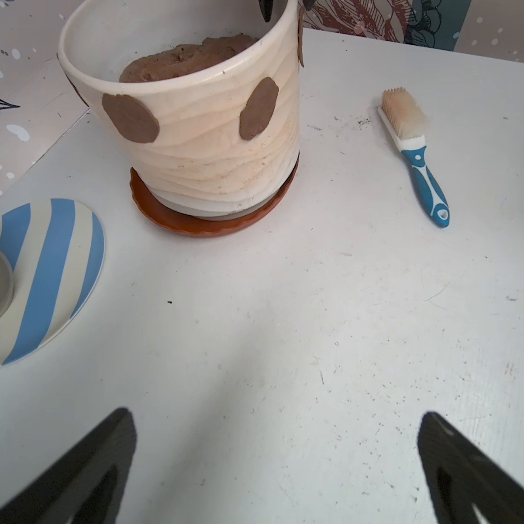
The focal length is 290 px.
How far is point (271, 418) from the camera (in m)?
0.254
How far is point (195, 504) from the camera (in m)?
0.233
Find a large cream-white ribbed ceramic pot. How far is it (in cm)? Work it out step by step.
Pixel: (183, 124)
Opposite edges: (91, 109), (298, 109)
Apparent size = 298 - 91 = 207 px
Physical size ≈ 17.1 cm
Depth = focal length · physical size / apparent size = 290 · 17.1 / 207 = 24.0 cm
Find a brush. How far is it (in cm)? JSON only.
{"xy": [404, 118], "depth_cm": 35.6}
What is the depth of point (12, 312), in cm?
32.5
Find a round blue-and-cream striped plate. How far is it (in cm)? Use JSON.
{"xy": [49, 235], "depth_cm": 37.1}
